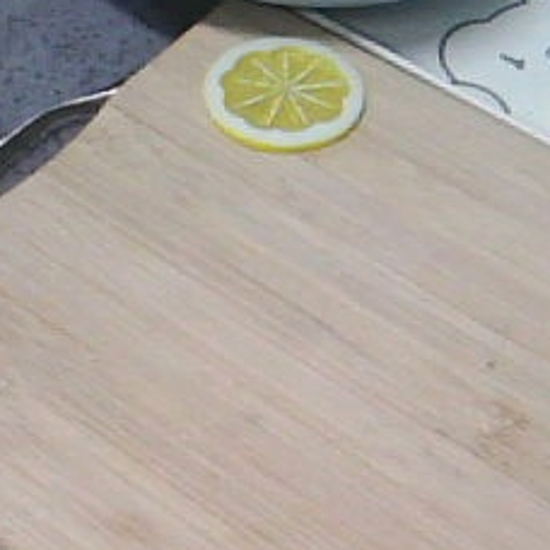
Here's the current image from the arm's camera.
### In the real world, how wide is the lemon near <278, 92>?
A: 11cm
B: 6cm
B

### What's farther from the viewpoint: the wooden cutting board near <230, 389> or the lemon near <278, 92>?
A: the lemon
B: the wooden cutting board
A

